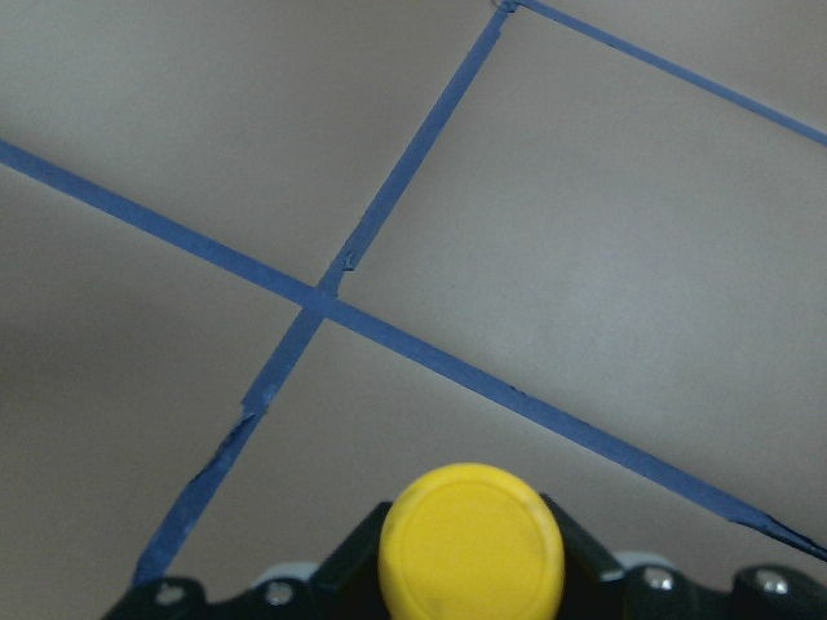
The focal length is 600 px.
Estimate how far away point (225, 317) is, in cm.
23.8
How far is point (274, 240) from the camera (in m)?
0.26
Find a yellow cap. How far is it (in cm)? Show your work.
Position in the image: (472, 543)
Edge pixels: (380, 541), (561, 541)
Size in pixels = 561 - 380 = 181 px
True size ≈ 3.5 cm
Depth = focal length * true size / size in pixels = 600 * 3.5 / 181 = 11.6 cm
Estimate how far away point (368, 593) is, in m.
0.11
